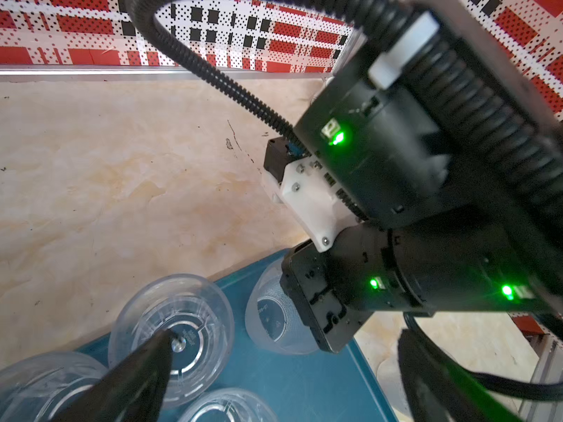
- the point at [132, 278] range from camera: 0.27 m
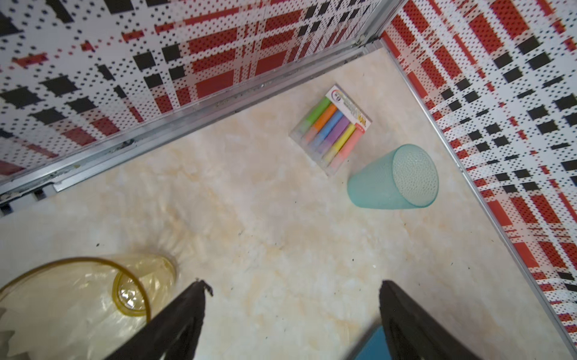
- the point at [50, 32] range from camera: 0.16 m
